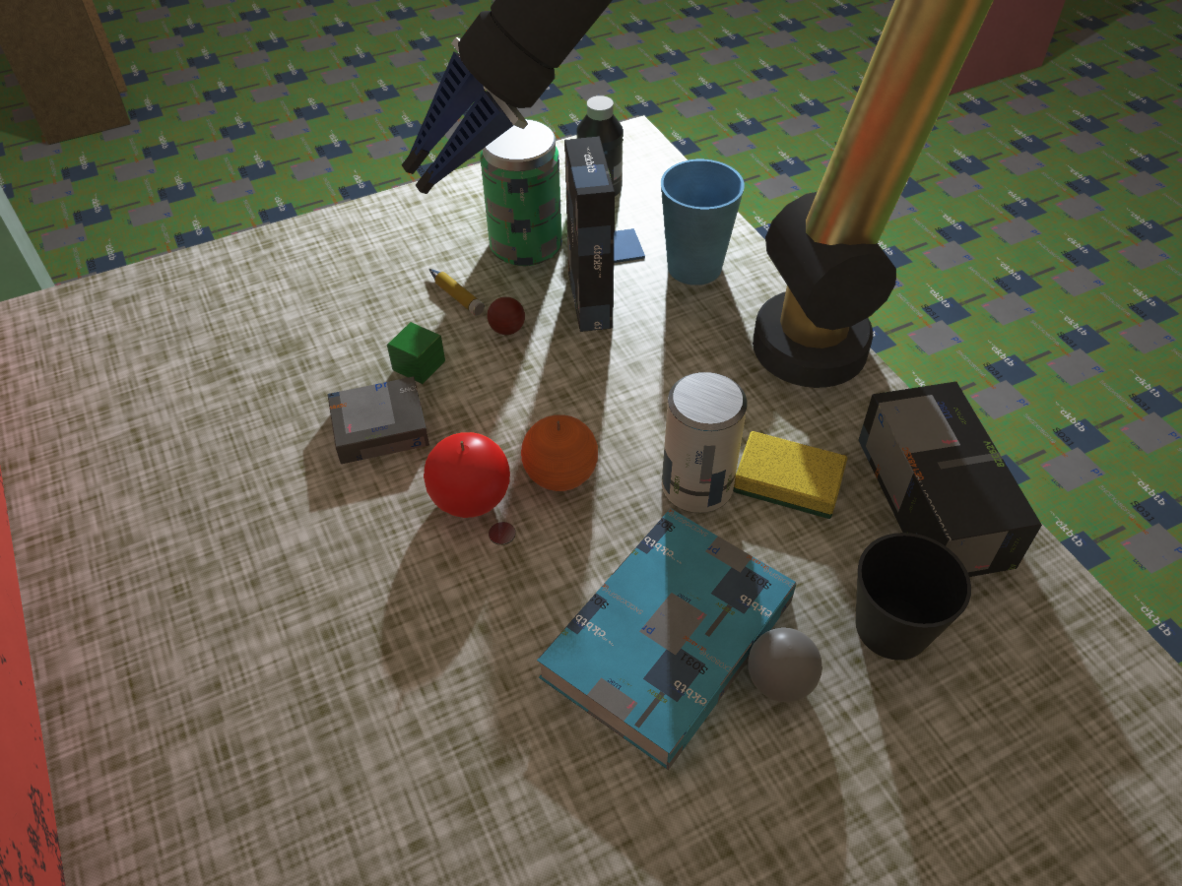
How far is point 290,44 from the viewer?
2.820m

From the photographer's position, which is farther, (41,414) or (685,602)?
(41,414)

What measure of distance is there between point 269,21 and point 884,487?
264.7 centimetres

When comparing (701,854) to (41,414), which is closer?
(701,854)

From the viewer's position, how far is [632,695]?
76.2 centimetres

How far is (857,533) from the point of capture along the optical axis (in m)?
0.893

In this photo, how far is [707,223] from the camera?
40.66 inches

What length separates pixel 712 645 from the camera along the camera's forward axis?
0.789m

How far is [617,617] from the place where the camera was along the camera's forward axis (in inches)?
31.71

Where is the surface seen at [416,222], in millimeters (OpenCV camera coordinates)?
(-207, -260, 1185)

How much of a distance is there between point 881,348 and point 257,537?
1.457 meters

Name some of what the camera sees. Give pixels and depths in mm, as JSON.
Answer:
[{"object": "box", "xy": [948, 476], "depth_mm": 849}, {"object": "jar", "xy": [523, 195], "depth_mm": 1052}]

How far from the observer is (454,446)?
0.871 metres

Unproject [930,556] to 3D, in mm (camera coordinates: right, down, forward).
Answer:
(272, 91, 804)

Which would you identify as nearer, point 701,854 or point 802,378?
point 701,854

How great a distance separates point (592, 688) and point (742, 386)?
0.377 metres

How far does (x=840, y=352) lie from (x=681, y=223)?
213mm

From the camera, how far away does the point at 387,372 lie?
1.026 meters
